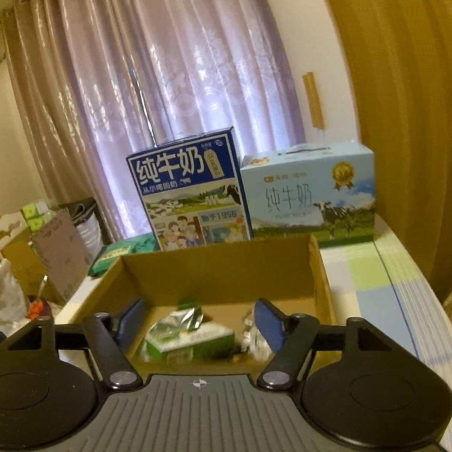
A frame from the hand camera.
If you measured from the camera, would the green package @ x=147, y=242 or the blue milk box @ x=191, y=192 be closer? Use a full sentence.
When the green package @ x=147, y=242 and the blue milk box @ x=191, y=192 are compared by distance to the camera, the closer is the blue milk box.
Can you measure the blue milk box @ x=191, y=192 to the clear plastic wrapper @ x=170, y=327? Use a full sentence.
The distance from the blue milk box @ x=191, y=192 to the clear plastic wrapper @ x=170, y=327 is 11 inches.
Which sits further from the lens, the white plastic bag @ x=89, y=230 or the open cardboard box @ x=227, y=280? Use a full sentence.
Between the white plastic bag @ x=89, y=230 and the open cardboard box @ x=227, y=280, the one that lies farther from the camera is the white plastic bag.
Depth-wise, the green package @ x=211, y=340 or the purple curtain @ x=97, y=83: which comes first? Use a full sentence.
Between the green package @ x=211, y=340 and the purple curtain @ x=97, y=83, the one closer to the camera is the green package.
